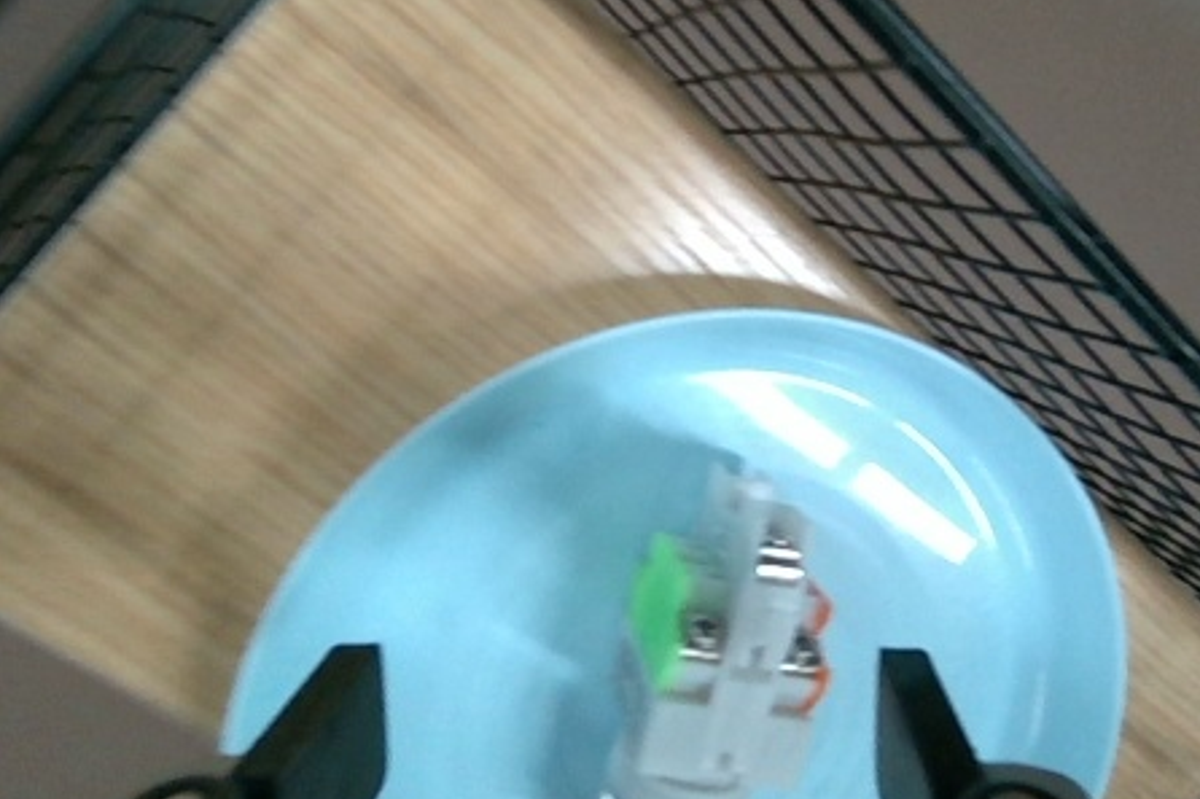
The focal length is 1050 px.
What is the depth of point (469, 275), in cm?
19.1
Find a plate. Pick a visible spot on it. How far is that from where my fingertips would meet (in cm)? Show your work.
Where the fingertips would meet: at (629, 723), depth ~ 16.4 cm
Plate: at (485, 547), depth ~ 19.7 cm
Forward = object depth - fingertip depth = 19.7 - 16.4 = 3.3 cm
Right of the fingertips ~ -2.9 cm
Down from the fingertips ~ -2.1 cm
Distance = sqrt(forward**2 + right**2 + down**2) = sqrt(3.3**2 + (-2.9)**2 + (-2.1)**2) = 4.9 cm
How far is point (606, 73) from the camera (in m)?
0.19
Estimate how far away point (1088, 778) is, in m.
0.23
